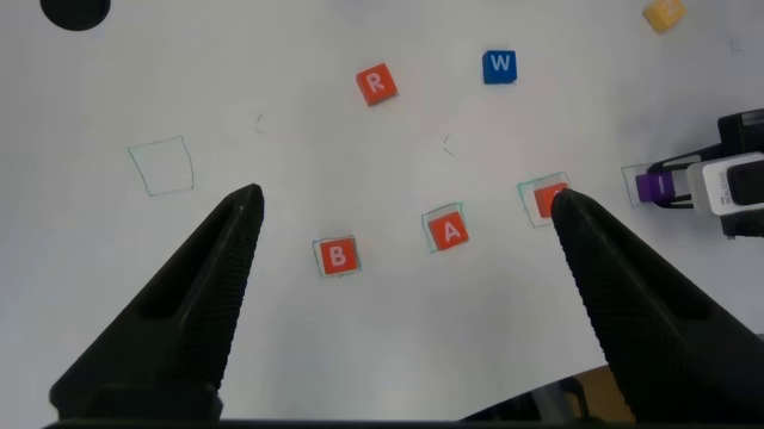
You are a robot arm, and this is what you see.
- Where along the depth axis is the block @ (375, 79), counting from the camera? Spell it out.
- Thirty-seven centimetres.
- Looking at the block @ (375, 79), how wide is it? Spell it out.
- Three centimetres.
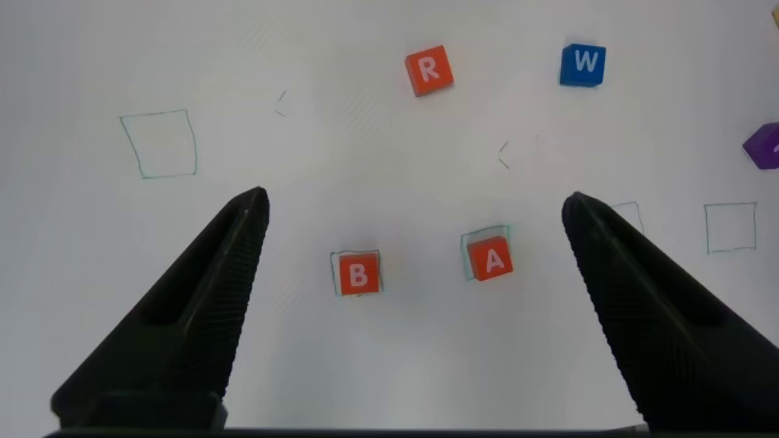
- Where along the depth axis is the block @ (429, 67), counting from the camera? Spell it out.
- Thirty centimetres.
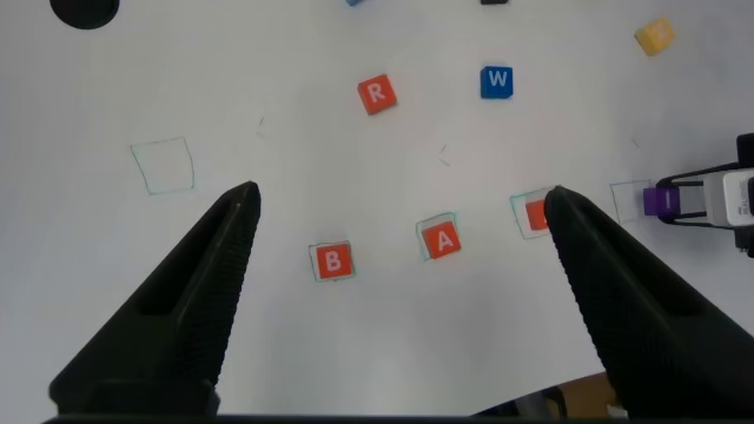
- Where along the depth axis is the block @ (375, 88), counting from the camera? Spell it out.
- Thirty-seven centimetres.
